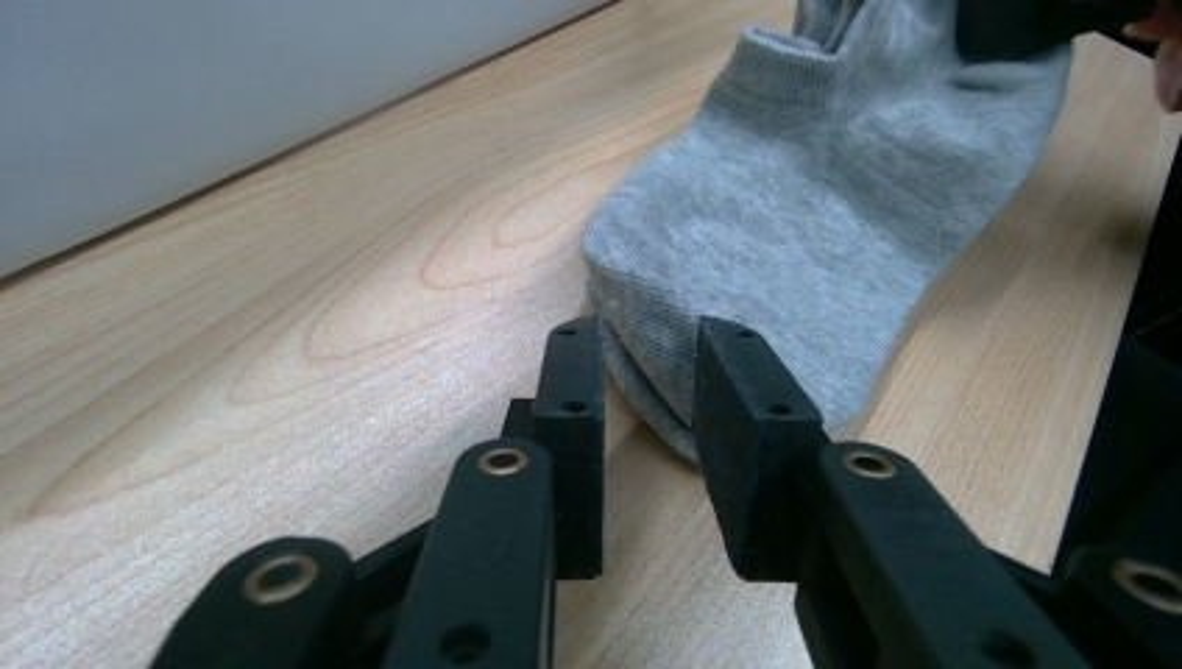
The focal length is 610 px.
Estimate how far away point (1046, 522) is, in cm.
13.1
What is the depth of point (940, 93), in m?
0.156
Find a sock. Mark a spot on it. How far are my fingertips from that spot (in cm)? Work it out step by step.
Where the fingertips would meet: pixel (646, 369), depth ≈ 11.2 cm
Sock: pixel (837, 179), depth ≈ 15.5 cm
Ahead = object depth - fingertip depth = 15.5 - 11.2 = 4.3 cm
Right of the fingertips ≈ 5.4 cm
Down from the fingertips ≈ -4.6 cm
Distance = √(ahead² + right² + down²) = √(4.3² + 5.4² + (-4.6)²) = 8.3 cm
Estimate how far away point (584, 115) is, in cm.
18.7
